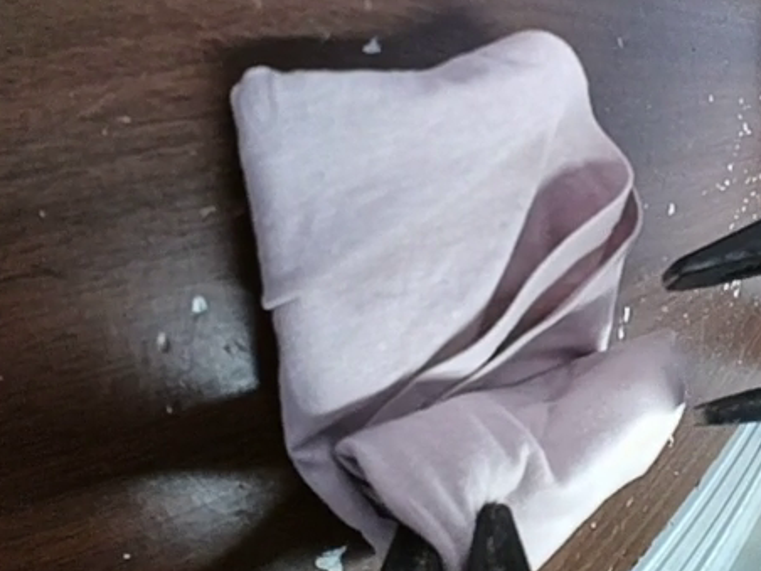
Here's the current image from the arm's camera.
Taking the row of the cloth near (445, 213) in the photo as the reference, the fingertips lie below it.
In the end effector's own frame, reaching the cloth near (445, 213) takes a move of 0 cm to the left, 5 cm up and 3 cm forward.
